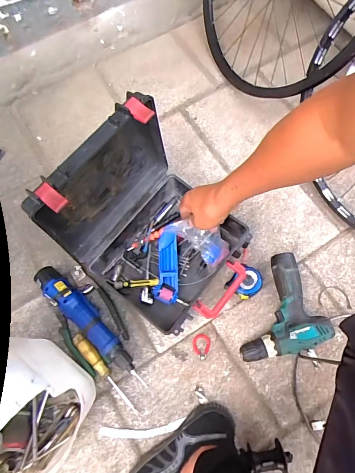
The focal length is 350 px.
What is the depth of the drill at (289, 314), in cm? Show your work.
Edge pixels: (287, 252), (287, 355)
Real size across the view ≈ 21.5 cm
Size in the image = 355 − 252 = 103 px
Depth = focal length × real size ÷ size in the image = 350 × 21.5 ÷ 103 = 73.1 cm
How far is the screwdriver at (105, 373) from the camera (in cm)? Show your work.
Edge pixels: (74, 335), (138, 413)
Real size across the view ≈ 20.2 cm
Size in the image = √((138 − 74)² + (413 − 335)²) = 101 px
Depth = focal length × real size ÷ size in the image = 350 × 20.2 ÷ 101 = 70.0 cm
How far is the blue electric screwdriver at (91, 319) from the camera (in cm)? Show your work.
Edge pixels: (39, 271), (147, 387)
Real size across the view ≈ 32.4 cm
Size in the image = √((147 − 39)² + (387 − 271)²) = 158 px
Depth = focal length × real size ÷ size in the image = 350 × 32.4 ÷ 158 = 71.8 cm
